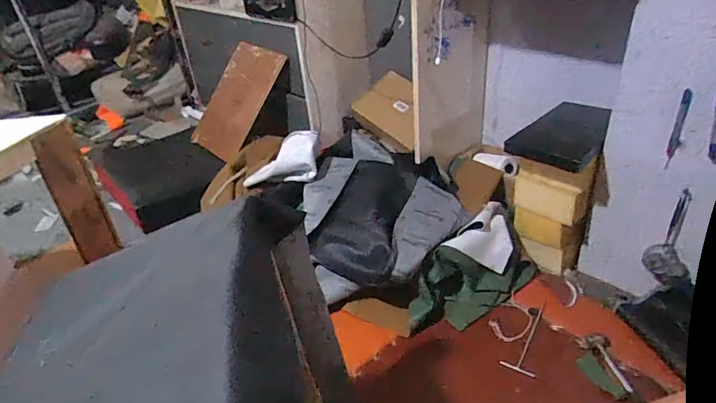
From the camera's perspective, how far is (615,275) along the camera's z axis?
104.4cm

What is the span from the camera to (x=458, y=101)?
4.176 ft

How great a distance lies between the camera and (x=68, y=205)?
3.105ft

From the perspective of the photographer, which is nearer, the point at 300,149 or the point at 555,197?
the point at 555,197

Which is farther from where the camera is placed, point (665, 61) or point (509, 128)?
point (509, 128)

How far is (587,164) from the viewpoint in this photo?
0.934 m

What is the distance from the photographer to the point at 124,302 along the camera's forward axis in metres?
0.513

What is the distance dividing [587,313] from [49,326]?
0.976 meters

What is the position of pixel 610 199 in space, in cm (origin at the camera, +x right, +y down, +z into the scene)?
(52.4, -0.4, 96.8)

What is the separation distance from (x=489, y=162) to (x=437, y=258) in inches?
16.71

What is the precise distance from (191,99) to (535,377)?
6.044 ft

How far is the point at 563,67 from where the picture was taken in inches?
48.35

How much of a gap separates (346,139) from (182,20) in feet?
3.581

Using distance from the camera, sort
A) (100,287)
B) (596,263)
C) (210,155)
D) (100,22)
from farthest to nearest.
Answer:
(100,22)
(210,155)
(596,263)
(100,287)

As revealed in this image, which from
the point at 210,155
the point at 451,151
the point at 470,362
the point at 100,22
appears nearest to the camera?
the point at 470,362

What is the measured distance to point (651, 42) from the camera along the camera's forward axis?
810 mm

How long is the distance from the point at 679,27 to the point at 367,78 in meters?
0.913

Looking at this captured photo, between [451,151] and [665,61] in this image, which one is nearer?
[665,61]

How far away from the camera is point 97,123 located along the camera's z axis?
1.955 m

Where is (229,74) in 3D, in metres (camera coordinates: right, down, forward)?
(-0.435, -0.430, 1.581)

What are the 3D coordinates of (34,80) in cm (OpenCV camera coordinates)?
(-135.6, -50.7, 195.1)

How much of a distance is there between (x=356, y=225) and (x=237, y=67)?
2.601ft

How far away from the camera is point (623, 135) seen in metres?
0.921
